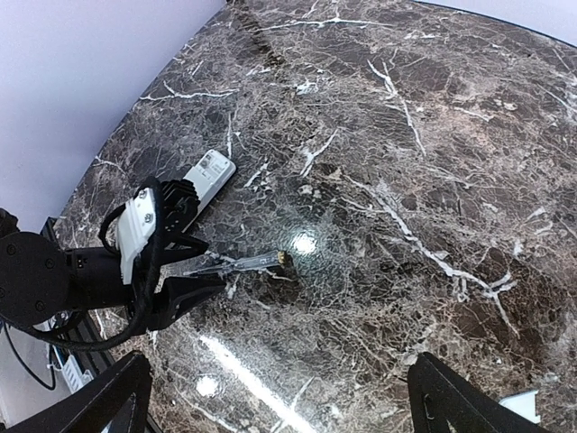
Under 70 cm from the camera, the surface at (309, 284)? (yes/no) Yes
The surface at (499, 180) or the surface at (65, 148): which one is nearer the camera? The surface at (499, 180) is the nearer one.
Pick the nearer of the surface at (55, 207) and the surface at (503, 117). The surface at (503, 117) sits closer.
So which is further, the surface at (105, 181) or the surface at (352, 69)? The surface at (105, 181), by depth.
Straight-line distance, the surface at (55, 207) to the surface at (309, 284)? It comes to 62.6 cm.
Give an estimate of the distance between the surface at (499, 180) and the surface at (503, 117). 8.1 cm or so.
